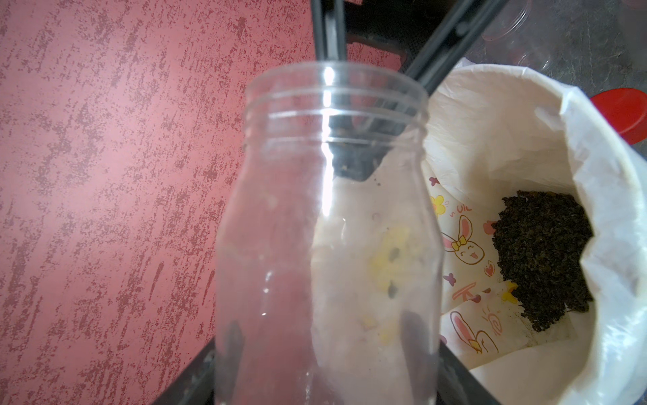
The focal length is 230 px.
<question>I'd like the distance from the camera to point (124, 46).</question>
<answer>roughly 14.6 inches</answer>
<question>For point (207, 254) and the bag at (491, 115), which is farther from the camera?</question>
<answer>point (207, 254)</answer>
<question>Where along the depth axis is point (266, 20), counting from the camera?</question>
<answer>roughly 18.9 inches</answer>
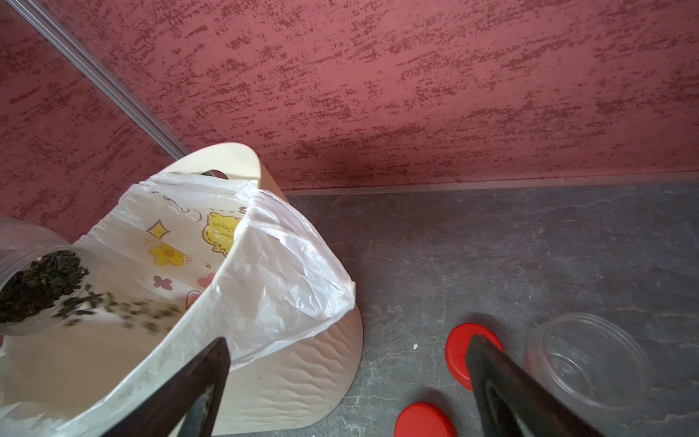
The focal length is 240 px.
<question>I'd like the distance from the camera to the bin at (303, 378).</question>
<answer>roughly 9.8 inches</answer>
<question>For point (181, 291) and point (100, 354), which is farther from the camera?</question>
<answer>point (181, 291)</answer>
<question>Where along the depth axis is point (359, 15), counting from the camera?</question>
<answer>roughly 13.2 inches</answer>
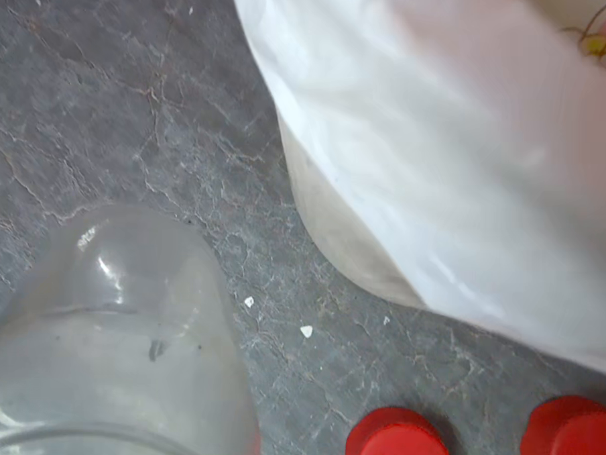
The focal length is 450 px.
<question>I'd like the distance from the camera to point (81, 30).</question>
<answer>roughly 14.9 inches</answer>
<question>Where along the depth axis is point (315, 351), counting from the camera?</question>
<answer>roughly 13.6 inches</answer>
